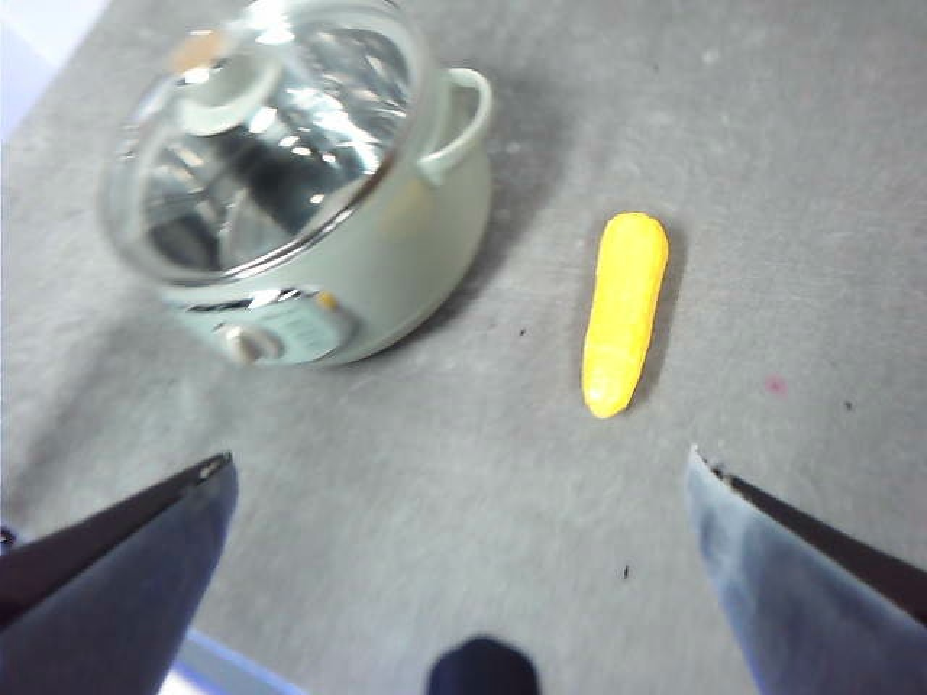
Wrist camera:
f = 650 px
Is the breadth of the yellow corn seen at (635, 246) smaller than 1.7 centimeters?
no

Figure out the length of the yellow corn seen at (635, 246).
About 12.9 centimeters, I think.

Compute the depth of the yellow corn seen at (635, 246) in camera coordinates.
Approximately 40.1 centimeters.

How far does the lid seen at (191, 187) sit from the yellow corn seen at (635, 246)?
Best guess: 32.8 centimeters.

